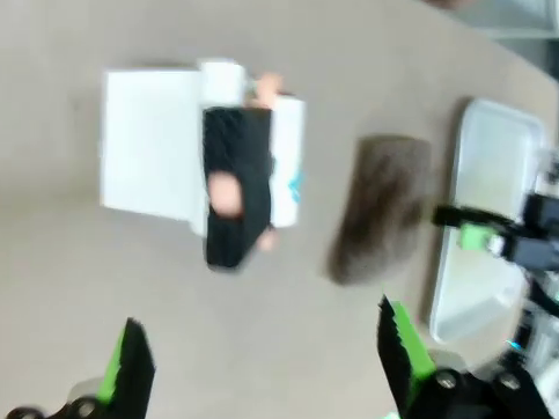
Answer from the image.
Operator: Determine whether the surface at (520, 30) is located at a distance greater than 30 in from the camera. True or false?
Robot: true
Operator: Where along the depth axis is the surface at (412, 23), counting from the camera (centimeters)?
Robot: ~45.8 cm
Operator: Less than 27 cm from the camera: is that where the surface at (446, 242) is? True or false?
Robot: false
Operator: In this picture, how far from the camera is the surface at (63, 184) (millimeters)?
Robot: ~285 mm
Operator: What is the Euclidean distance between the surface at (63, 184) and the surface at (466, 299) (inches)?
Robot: ~25.4 in
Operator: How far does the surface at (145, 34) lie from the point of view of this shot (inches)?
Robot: ~11.6 in
